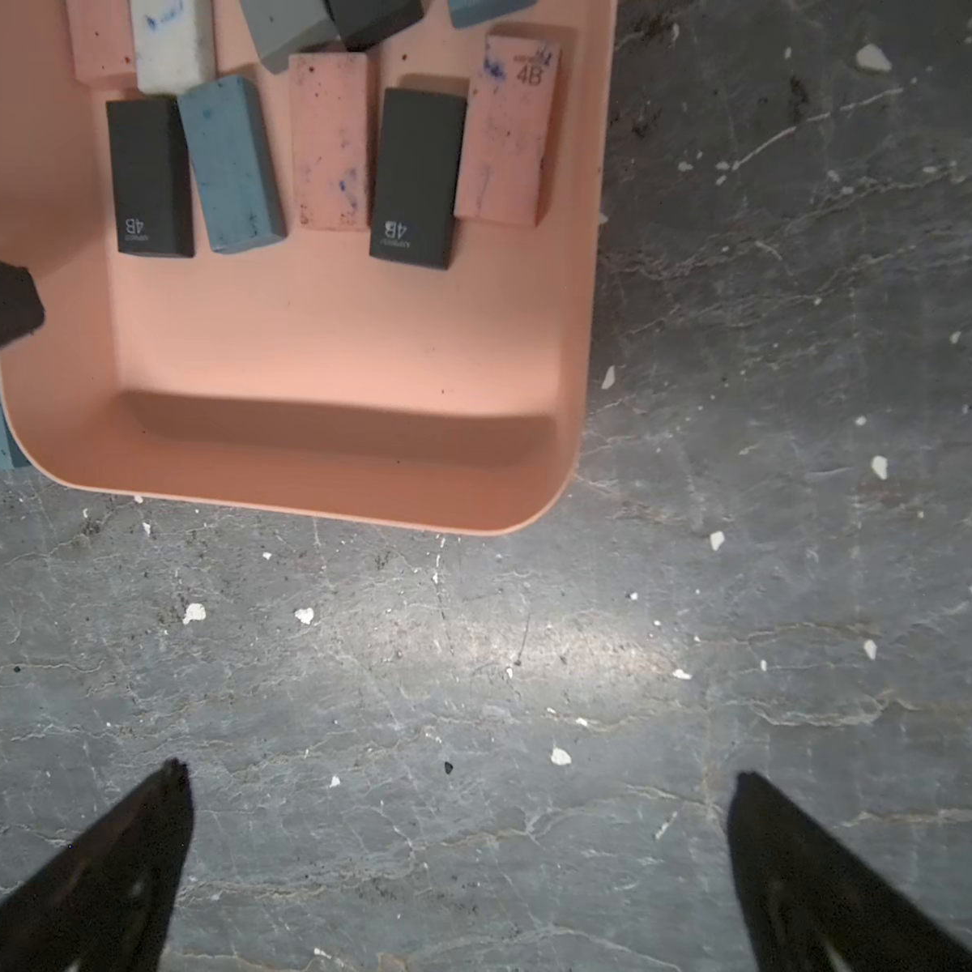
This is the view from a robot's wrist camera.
Which is closer to the end-of-arm tool, the salmon-pink storage box at (303,376) or the light blue eraser at (222,109)?
=> salmon-pink storage box
does the gripper need to shift right to line up with the dark eraser at (151,176)
=> Nope
The dark eraser at (151,176) is how far from the camera? (Unit: cm) Just the number.
=> 18.5
Give the up/down error between the gripper's forward axis and the dark eraser at (151,176), measured in the wrist camera view. (Unit: cm)
=> up 9.3
